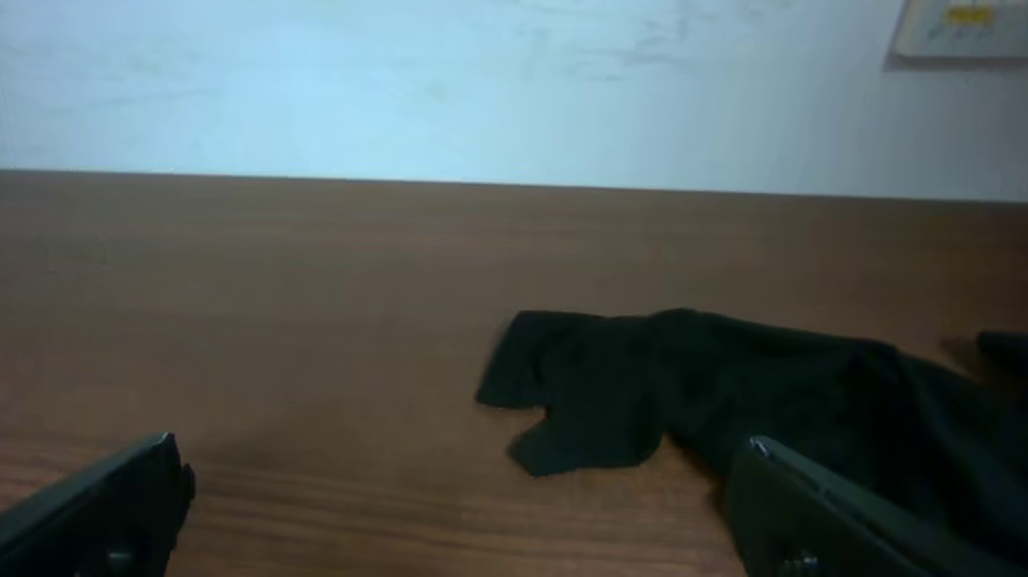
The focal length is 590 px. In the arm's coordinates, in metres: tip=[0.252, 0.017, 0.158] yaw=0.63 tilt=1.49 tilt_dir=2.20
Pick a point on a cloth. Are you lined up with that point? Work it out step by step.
Cloth: pixel (704, 377)
Where the gripper would land if it went straight down: below the image
Gap right in the image ≈ 0.133 m
Gap up in the image ≈ 0.178 m
Image right, in the arm's axes = (cos(yaw), sin(yaw)) = (cos(0.63), sin(0.63)) = (0.808, 0.589)
Image up, in the arm's axes = (-sin(yaw), cos(yaw)) = (-0.589, 0.808)
Move = gap right × image right + gap up × image up = 0.133 × (0.808, 0.589) + 0.178 × (-0.589, 0.808) = (0.003, 0.222) m
Target = tip + move = (0.252, 0.017) + (0.003, 0.222) = (0.255, 0.239) m
Distance to move = √(0.003² + 0.222²) = 0.222 m
Lined up (within 0.02 m)? 0.222 ≥ 0.02, so no
